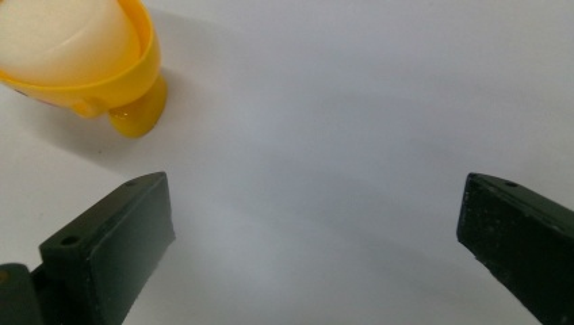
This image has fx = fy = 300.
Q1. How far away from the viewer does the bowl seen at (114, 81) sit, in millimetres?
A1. 134 mm

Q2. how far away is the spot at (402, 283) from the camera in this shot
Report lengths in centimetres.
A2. 13.6 cm

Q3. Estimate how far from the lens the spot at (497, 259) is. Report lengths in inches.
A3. 2.9 in

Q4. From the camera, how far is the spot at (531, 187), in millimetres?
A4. 147 mm

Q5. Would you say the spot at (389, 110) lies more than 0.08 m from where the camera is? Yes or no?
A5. yes

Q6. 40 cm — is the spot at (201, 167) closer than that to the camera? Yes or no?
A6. yes

